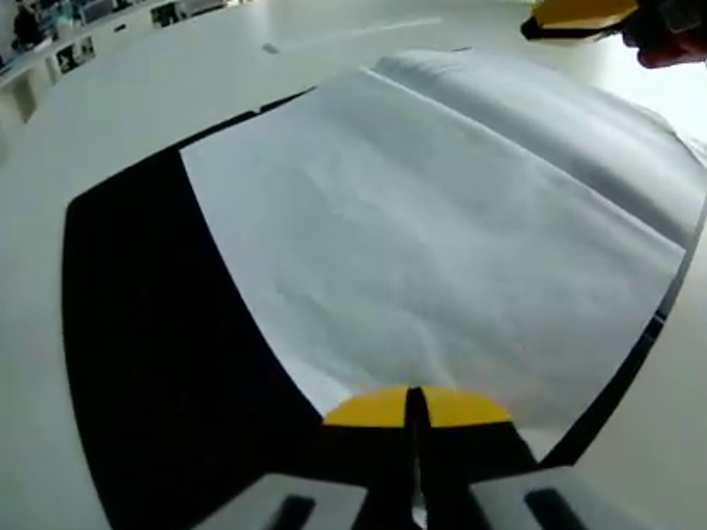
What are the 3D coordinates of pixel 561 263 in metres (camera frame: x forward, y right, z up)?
(0.150, 0.097, -0.001)

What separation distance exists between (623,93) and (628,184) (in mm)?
226

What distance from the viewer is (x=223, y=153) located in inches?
9.51

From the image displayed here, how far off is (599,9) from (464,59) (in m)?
0.243

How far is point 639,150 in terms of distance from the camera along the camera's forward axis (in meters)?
0.197

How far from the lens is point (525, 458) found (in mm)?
64

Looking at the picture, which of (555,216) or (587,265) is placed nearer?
(587,265)

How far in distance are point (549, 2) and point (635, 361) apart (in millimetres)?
161

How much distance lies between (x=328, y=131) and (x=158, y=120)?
19.1 cm

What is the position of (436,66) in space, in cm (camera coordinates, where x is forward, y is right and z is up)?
(29.0, 7.2, 18.2)

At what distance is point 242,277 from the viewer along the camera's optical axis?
0.555 feet

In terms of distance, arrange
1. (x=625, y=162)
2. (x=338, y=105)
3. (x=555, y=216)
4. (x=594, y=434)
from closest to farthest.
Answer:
(x=594, y=434) → (x=555, y=216) → (x=625, y=162) → (x=338, y=105)

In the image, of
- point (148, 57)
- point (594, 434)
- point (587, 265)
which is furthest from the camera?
point (148, 57)

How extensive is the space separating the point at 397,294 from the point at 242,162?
14.5 centimetres

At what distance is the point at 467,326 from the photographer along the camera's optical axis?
5.49 inches

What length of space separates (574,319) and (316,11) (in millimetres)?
696

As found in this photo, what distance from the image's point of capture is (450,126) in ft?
0.741

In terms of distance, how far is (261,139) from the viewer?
0.247 metres

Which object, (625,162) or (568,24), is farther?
(625,162)

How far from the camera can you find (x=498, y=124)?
0.729ft

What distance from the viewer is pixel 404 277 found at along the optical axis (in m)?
0.159

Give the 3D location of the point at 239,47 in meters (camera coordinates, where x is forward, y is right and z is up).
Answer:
(0.441, -0.179, 0.306)

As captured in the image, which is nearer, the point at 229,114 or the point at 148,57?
the point at 229,114
